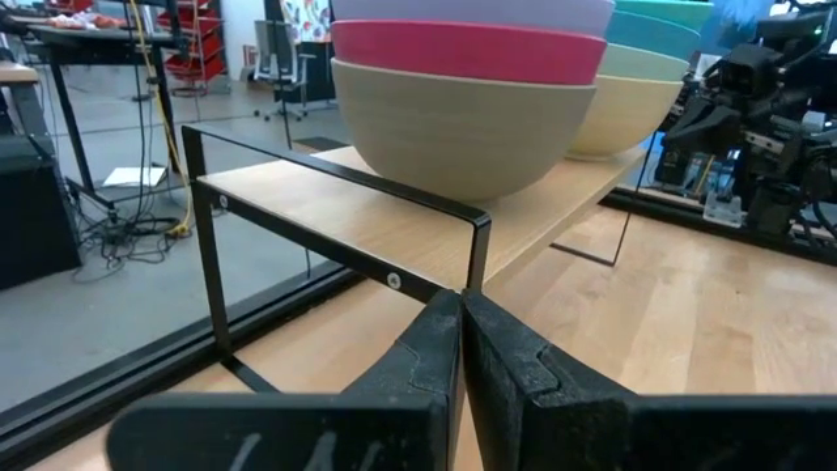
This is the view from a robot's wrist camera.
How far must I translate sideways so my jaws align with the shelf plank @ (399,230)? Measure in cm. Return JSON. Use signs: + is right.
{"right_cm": -2.2}
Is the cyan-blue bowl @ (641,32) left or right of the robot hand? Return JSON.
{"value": "right"}
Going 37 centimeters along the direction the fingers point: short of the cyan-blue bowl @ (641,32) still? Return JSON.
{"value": false}
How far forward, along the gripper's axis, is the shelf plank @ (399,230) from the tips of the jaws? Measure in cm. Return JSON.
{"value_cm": 11.2}
